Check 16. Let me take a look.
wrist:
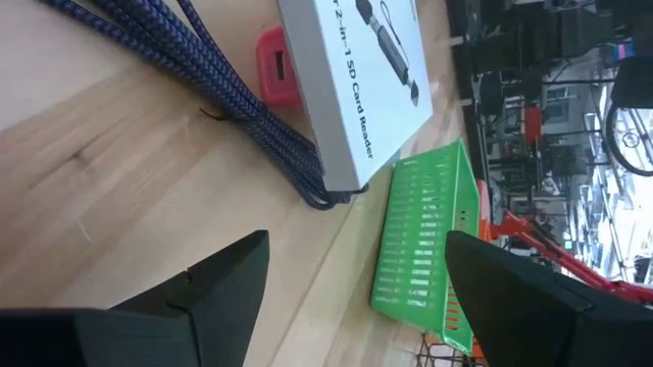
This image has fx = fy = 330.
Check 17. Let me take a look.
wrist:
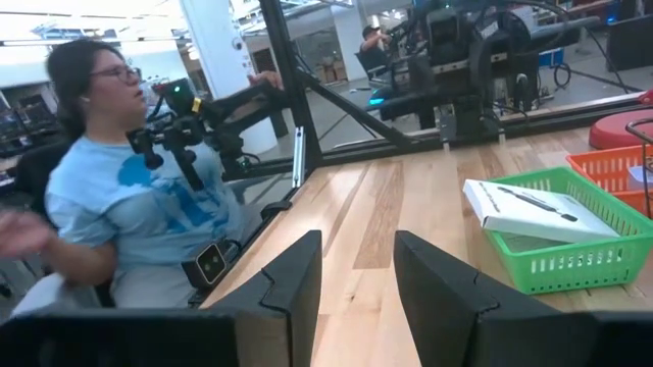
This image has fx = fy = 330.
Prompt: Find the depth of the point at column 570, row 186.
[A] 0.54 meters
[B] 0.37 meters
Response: B

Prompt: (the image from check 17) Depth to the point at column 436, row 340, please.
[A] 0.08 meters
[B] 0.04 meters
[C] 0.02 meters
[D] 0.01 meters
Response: A

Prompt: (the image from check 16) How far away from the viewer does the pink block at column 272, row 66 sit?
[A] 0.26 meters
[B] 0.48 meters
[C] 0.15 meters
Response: C

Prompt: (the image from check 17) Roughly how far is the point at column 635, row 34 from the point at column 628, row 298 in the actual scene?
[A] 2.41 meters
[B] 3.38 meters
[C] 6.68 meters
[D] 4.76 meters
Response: D

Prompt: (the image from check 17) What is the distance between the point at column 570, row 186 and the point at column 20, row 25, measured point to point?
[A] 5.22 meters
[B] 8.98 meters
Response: A

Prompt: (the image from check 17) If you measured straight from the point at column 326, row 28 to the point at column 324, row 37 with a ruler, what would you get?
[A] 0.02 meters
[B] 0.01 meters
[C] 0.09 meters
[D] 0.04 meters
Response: C

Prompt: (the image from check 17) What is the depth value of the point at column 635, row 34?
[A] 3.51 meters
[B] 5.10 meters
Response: A

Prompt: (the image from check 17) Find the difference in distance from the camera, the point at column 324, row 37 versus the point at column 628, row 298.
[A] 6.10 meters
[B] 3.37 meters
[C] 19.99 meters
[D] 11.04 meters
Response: B

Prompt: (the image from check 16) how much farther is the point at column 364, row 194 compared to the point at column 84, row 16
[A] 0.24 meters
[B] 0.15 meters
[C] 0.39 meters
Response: B

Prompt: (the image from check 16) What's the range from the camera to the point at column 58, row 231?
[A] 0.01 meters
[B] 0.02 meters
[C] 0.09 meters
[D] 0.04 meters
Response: C

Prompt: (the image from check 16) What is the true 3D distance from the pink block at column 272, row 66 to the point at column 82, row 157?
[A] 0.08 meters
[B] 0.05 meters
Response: A

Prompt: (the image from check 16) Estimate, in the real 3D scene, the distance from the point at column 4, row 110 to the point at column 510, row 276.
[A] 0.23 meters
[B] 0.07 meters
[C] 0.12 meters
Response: C

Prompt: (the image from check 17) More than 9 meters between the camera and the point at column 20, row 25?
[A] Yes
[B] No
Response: B

